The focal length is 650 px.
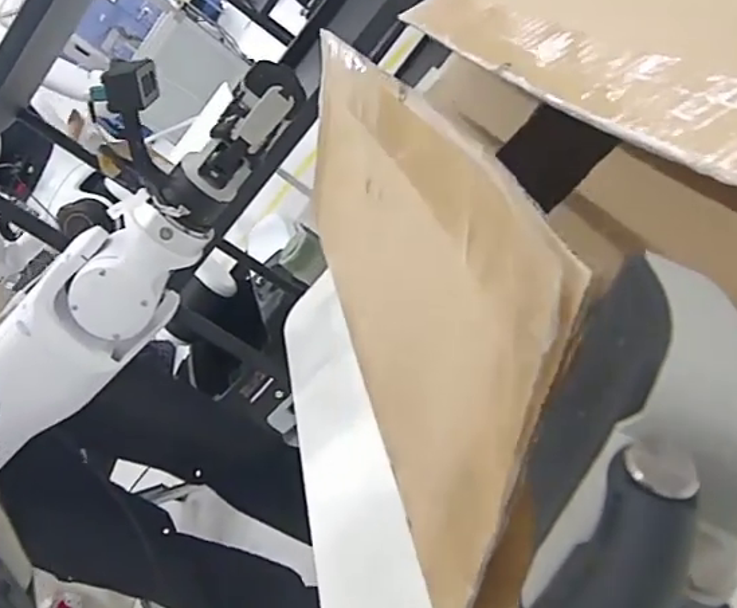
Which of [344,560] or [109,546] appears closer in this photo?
[344,560]

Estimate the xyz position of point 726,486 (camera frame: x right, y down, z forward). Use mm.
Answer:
(42, 22, 83)

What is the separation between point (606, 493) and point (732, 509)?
1.9 cm

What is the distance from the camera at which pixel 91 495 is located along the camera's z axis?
893mm

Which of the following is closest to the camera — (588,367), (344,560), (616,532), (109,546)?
(616,532)

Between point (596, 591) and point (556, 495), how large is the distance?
2.0 centimetres

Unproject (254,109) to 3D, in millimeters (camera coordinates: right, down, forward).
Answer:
(-97, -155, 520)

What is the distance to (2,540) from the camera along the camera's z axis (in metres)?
0.076

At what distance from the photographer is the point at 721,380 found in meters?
0.083

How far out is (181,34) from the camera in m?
2.894

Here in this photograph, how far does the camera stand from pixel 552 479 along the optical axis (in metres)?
0.093

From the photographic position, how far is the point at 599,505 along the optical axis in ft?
0.254

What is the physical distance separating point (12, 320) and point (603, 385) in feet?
1.951

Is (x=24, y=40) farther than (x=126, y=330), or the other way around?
(x=24, y=40)

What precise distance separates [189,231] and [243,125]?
104mm

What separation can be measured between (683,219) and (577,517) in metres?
0.139

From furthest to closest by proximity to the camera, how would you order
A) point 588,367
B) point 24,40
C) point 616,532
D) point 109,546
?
1. point 109,546
2. point 24,40
3. point 588,367
4. point 616,532

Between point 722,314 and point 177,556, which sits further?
point 177,556

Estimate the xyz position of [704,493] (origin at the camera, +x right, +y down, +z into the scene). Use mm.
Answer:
(39, 23, 83)

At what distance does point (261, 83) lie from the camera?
538 millimetres

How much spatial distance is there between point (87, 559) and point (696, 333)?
96.7 centimetres

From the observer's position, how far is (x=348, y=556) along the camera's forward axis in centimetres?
48.1

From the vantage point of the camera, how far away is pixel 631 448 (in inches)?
3.09
